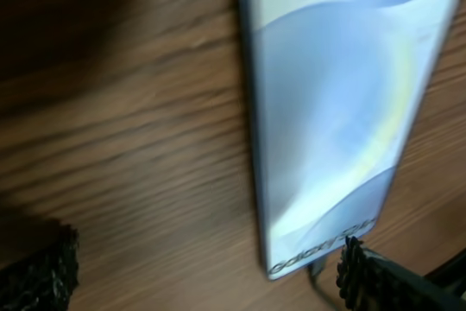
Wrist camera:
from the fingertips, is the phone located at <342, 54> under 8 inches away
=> yes
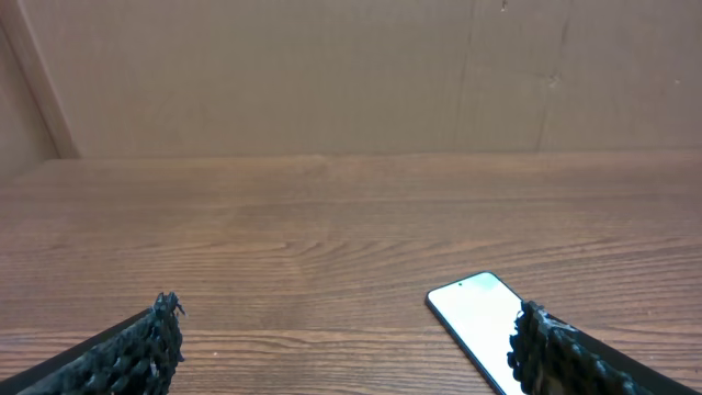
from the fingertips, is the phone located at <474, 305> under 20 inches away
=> yes
